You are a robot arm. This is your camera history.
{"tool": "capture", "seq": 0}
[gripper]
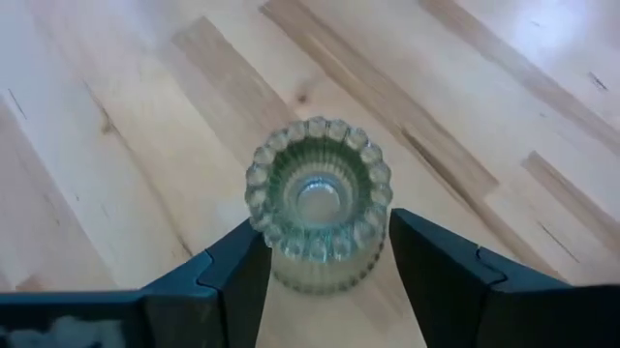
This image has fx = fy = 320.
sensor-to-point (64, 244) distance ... 18.4 centimeters
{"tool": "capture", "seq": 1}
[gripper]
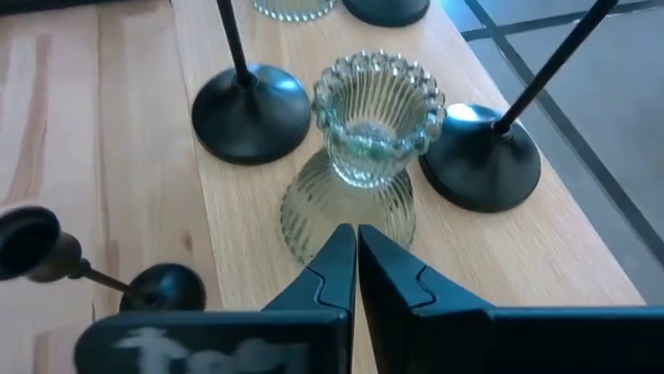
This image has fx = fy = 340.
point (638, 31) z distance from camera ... 179.3 centimeters
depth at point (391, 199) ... 14.4 centimeters
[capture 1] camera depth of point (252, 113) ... 18.0 centimeters
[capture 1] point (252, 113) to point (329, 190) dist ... 7.1 centimeters
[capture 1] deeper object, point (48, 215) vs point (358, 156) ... point (48, 215)
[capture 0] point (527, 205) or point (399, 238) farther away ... point (527, 205)
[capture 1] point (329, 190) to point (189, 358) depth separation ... 10.5 centimeters
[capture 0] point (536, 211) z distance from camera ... 16.5 centimeters
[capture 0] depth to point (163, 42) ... 21.7 centimeters
